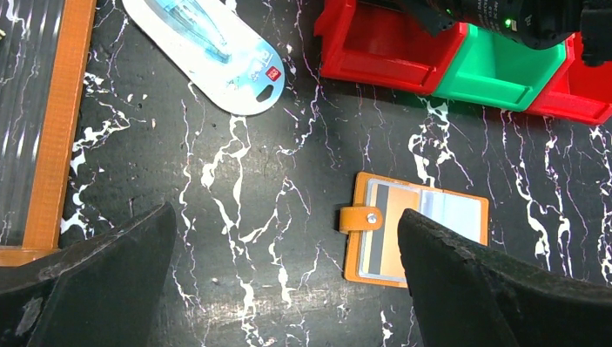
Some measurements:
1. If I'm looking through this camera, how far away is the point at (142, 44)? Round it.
13 inches
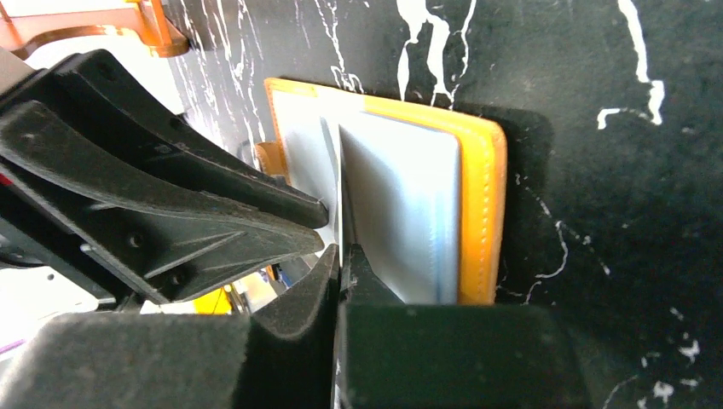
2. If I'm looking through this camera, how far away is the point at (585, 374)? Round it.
4 inches
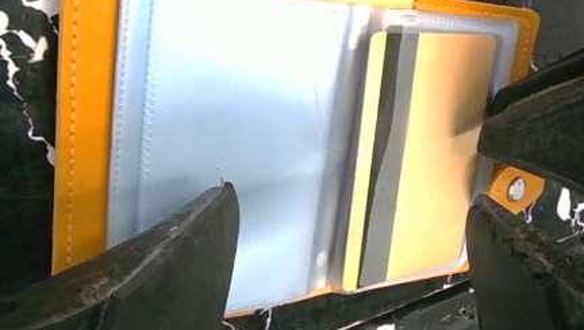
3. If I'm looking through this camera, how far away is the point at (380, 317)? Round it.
9 inches
